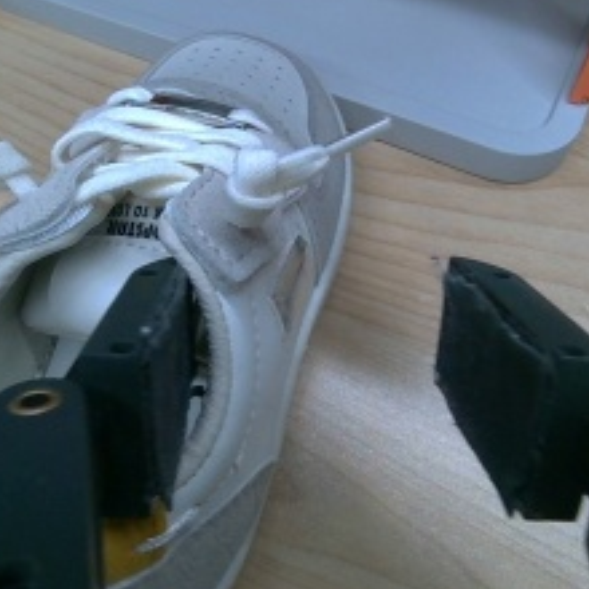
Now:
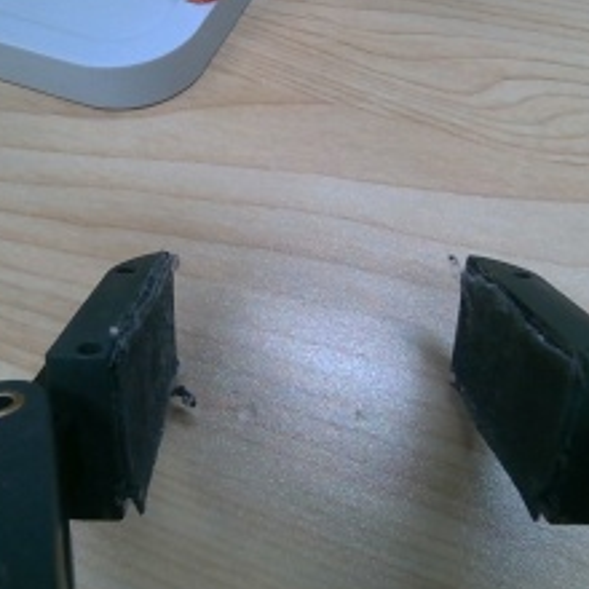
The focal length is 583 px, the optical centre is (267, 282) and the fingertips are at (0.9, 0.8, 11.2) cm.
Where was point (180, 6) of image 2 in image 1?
[561, 106]
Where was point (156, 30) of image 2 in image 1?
[548, 126]
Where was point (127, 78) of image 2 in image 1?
[529, 163]
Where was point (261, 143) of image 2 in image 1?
out of view
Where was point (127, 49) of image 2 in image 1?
[525, 139]
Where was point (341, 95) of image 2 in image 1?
out of view
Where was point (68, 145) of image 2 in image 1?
[474, 208]
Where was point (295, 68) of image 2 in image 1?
out of view
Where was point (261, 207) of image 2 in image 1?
out of view
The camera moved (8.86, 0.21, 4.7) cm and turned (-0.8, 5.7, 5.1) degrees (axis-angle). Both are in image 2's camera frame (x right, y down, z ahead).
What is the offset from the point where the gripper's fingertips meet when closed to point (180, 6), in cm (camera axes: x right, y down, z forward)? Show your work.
Match in image 1: (561, 106)
Lens distortion: small
Without the rotation = (561, 106) rotated by (0.8, -5.7, -5.1) degrees = (477, 83)
Parallax in x = 477 - 180 = 297 px
Pixels from centre = 477 - 267 = 210 px
Depth = (focal length × move right - pixels from centre × move ahead) / parallax = (583 × 8.86 - 210 × 4.7) / 297 = (5165.38 - 987) / 297 = 4178.38 / 297 = 14.1 cm
Right of the camera = (x - centre x) × depth / focal length = (180 - 267) × 14.1 / 583 = -2.1 cm
Down from the camera = (y - centre y) × depth / focal length = (6 - 282) × 14.1 / 583 = -6.7 cm
From the fingertips = (right, down, depth) - fingertips = (-2.1, -6.7, 14.1) - (0.9, 0.8, 11.2) = (-3.0, -7.5, 2.9) cm
Would closing now pinch that exact spot? no
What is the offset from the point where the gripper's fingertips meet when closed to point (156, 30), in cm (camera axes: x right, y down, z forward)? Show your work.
Match in image 1: (548, 126)
Lens distortion: small
Without the rotation = (548, 126) rotated by (0.8, -5.7, -5.1) degrees = (466, 103)
Parallax in x = 466 - 156 = 310 px
Pixels from centre = 466 - 267 = 199 px
Depth = (focal length × move right - pixels from centre × move ahead) / parallax = (583 × 8.86 - 199 × 4.7) / 310 = (5165.38 - 935.3) / 310 = 4230.08 / 310 = 13.6 cm
Right of the camera = (x - centre x) × depth / focal length = (156 - 267) × 13.6 / 583 = -2.6 cm
Down from the camera = (y - centre y) × depth / focal length = (30 - 282) × 13.6 / 583 = -5.9 cm
From the fingertips = (right, down, depth) - fingertips = (-2.6, -5.9, 13.6) - (0.9, 0.8, 11.2) = (-3.5, -6.7, 2.4) cm
Would closing now pinch that exact spot? no
